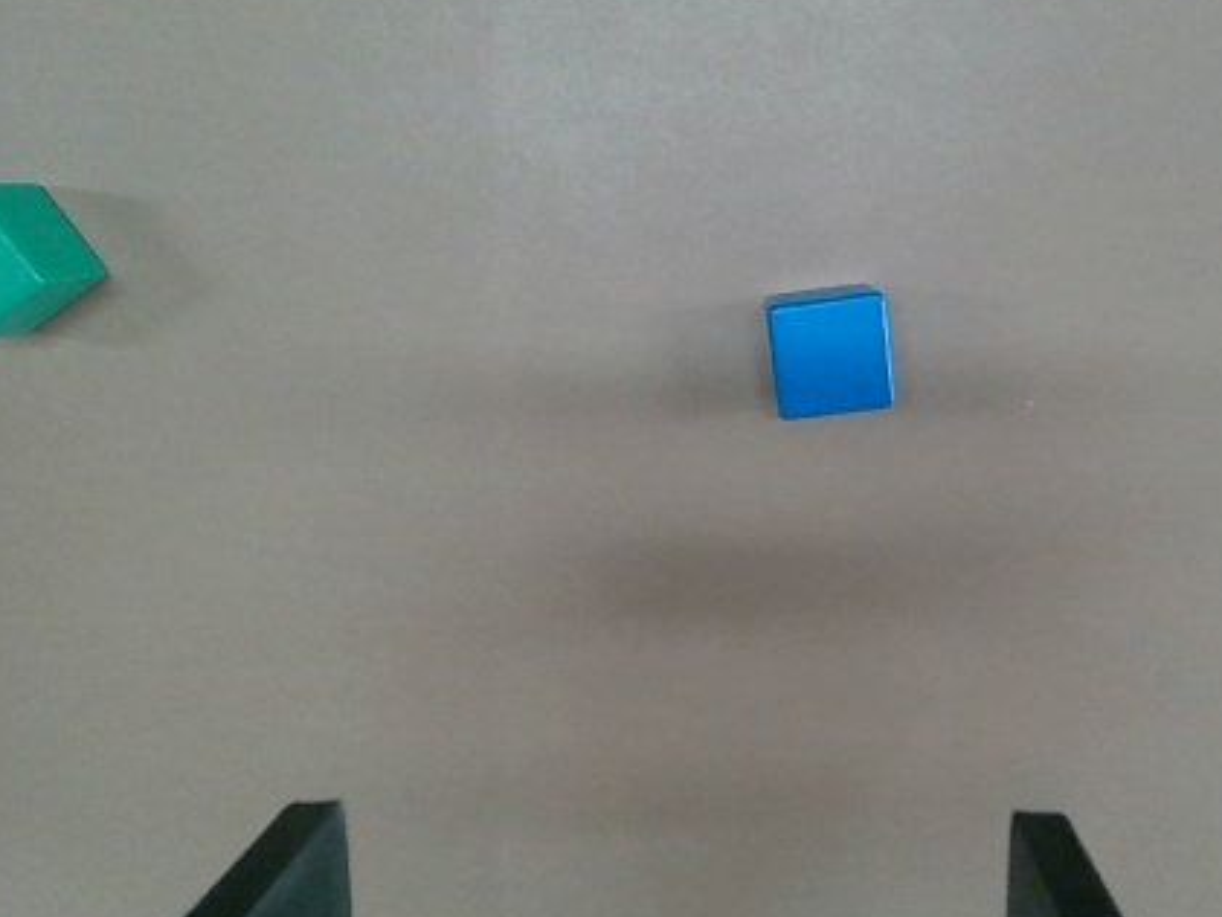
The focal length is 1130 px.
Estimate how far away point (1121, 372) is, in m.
0.530
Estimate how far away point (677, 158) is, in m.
0.504
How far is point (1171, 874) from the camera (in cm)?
58.9
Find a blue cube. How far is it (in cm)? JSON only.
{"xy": [828, 335], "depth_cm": 47.5}
